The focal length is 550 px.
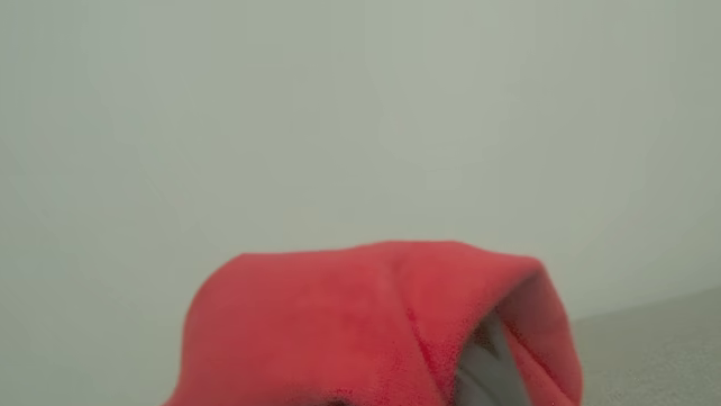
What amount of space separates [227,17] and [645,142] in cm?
51.7

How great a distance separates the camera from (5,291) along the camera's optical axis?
66.5cm

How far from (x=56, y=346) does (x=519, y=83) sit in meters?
0.622

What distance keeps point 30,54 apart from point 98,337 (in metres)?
0.326

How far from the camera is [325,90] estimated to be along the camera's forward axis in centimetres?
62.4

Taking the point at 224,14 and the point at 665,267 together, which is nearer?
the point at 224,14

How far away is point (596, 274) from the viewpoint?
2.335 ft

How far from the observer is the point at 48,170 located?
0.632 metres

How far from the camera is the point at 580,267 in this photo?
70.6cm

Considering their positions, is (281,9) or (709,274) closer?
(281,9)

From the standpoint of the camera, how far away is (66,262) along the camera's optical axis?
661 mm

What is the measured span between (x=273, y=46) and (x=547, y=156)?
0.347 meters

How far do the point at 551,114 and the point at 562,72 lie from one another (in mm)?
51

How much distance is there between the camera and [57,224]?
648 mm

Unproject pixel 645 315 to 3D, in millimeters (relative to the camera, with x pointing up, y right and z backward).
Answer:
(-107, 268, -499)

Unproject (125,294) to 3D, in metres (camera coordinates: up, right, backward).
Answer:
(-0.105, -0.270, -0.676)

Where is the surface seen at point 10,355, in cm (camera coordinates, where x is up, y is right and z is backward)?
(-17.6, -40.2, -68.7)

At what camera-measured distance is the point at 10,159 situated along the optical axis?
2.054 ft

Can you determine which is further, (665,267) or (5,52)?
(665,267)

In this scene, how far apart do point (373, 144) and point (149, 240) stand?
0.276m

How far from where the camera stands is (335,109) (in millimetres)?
630
